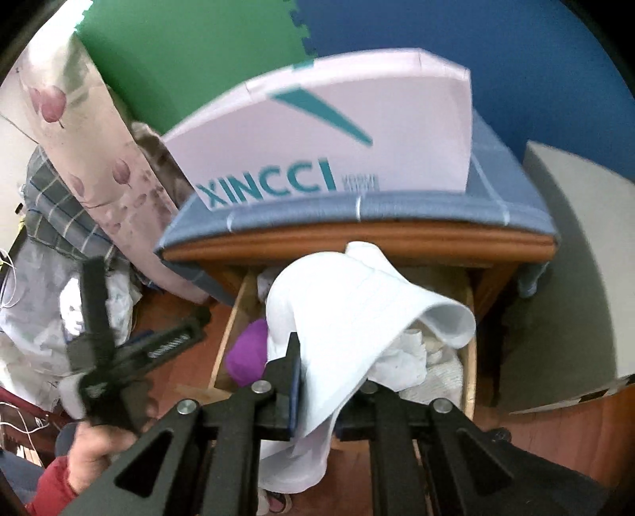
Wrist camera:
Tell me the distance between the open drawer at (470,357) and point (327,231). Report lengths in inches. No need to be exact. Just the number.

10

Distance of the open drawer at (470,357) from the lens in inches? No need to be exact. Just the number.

10

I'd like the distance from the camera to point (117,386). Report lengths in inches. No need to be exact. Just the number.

5

